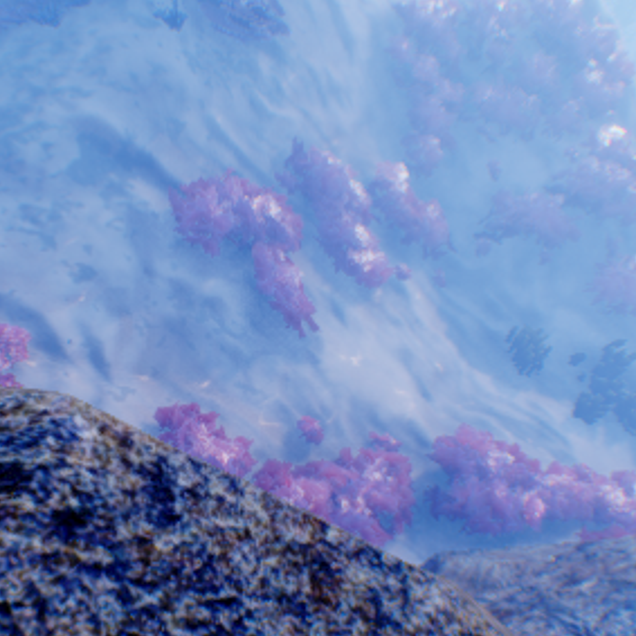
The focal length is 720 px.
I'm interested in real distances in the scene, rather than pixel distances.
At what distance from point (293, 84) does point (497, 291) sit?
636cm

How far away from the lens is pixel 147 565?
4.40 ft

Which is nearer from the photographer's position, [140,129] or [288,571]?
[288,571]

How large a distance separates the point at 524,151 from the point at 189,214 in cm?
988

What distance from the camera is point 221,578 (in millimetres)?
1443

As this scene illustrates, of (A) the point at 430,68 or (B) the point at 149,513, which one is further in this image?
(A) the point at 430,68

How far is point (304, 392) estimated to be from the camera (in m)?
11.0

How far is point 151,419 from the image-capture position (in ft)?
30.1

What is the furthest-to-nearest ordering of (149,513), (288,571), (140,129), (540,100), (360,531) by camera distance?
(540,100) > (140,129) > (360,531) > (288,571) > (149,513)

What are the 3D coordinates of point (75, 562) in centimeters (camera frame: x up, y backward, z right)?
(-45, -124, -45)

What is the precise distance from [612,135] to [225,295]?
11.4m

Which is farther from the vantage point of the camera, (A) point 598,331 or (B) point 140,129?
(A) point 598,331

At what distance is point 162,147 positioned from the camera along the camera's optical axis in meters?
12.6

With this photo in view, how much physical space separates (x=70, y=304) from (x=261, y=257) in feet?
10.1

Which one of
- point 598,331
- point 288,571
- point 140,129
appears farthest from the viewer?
point 598,331

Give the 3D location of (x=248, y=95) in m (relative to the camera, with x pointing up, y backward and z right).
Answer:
(4.18, -14.03, -1.43)

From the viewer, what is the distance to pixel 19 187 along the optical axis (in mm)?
11106

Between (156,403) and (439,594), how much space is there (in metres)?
7.67

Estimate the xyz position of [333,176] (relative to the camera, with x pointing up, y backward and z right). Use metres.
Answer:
(2.58, -13.79, 0.19)

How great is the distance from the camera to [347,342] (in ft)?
40.5

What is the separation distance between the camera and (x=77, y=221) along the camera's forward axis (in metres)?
11.0

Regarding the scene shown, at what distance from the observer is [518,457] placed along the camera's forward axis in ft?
36.9

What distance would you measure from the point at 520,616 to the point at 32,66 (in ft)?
38.6
